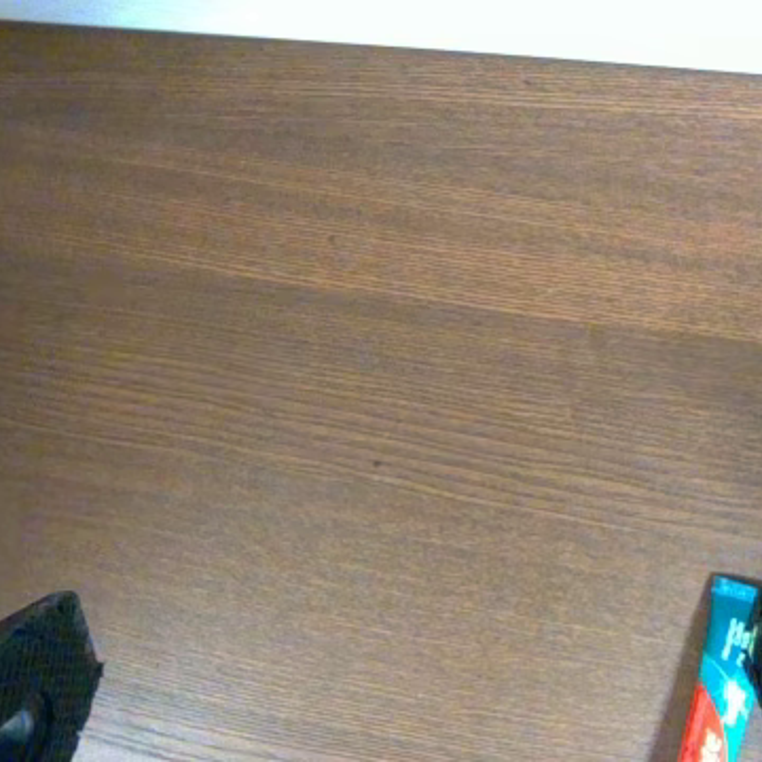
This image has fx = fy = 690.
Prompt: Report the depth value at the toothpaste tube. (in centimeters) Use a full sentence.
Response: Along the camera's viewing axis, the toothpaste tube is 32.2 centimeters out.

Prompt: Move the jaws to point at the toothpaste tube: how far each way (centimeters)? Use a full sentence.
Response: The horizontal and vertical correction to target the toothpaste tube is 14.1 centimeters to the right and 20.3 centimeters down.

